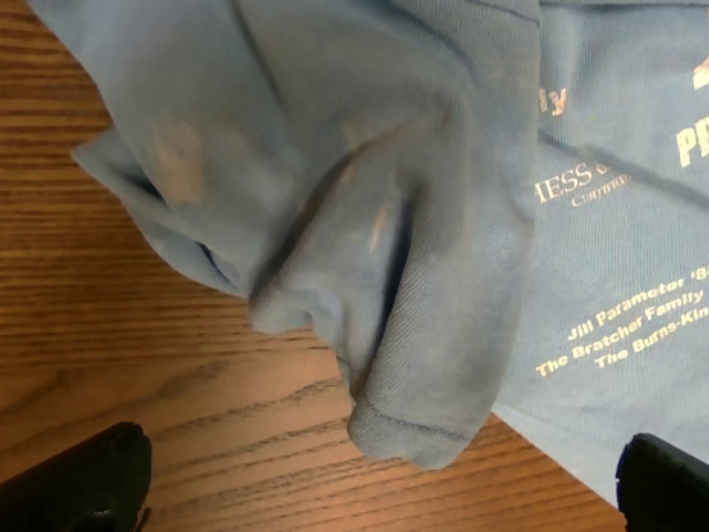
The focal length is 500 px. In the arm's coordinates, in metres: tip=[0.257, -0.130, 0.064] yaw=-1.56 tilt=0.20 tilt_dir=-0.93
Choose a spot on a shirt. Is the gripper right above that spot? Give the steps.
Shirt: at (402, 306)
Where the gripper would land: (362, 359)
Gap right in the picture ≈ 0.009 m
Gap up in the picture ≈ 0.016 m
Picture right, in the arm's axes = (cos(yaw), sin(yaw)) = (cos(-1.56), sin(-1.56)) = (0.011, -1.000)
Picture up, in the arm's axes = (-sin(yaw), cos(yaw)) = (1.000, 0.011)
Move = gap right × picture right + gap up × picture up = 0.009 × (0.011, -1.000) + 0.016 × (1.000, 0.011) = (0.016, -0.009) m
Target = tip + move = (0.257, -0.130) + (0.016, -0.009) = (0.273, -0.139) m
Distance to move = √(0.016² + (-0.009)²) = 0.018 m
Lined up (within 0.02 m)? 0.018 < 0.02, so yes
